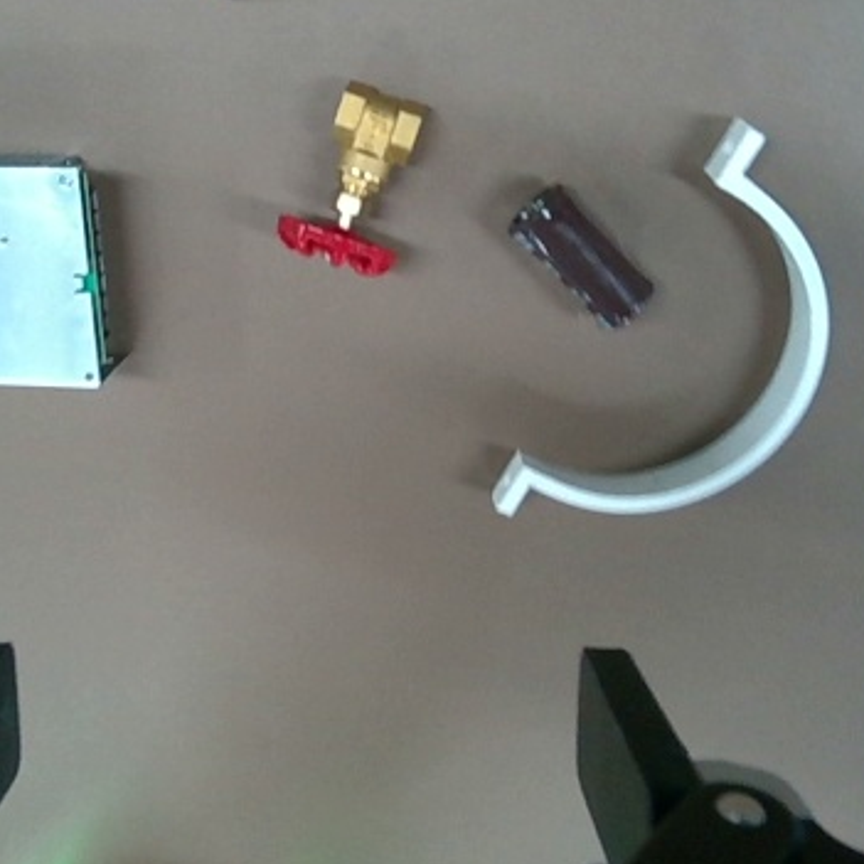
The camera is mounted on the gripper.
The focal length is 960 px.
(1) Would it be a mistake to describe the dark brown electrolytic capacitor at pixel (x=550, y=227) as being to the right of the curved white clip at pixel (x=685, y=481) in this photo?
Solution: Yes.
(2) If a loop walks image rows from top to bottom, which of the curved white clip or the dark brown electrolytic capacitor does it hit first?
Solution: The dark brown electrolytic capacitor.
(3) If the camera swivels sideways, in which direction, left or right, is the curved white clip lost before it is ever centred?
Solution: Left.
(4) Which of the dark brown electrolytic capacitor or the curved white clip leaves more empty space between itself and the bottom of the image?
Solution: The dark brown electrolytic capacitor.
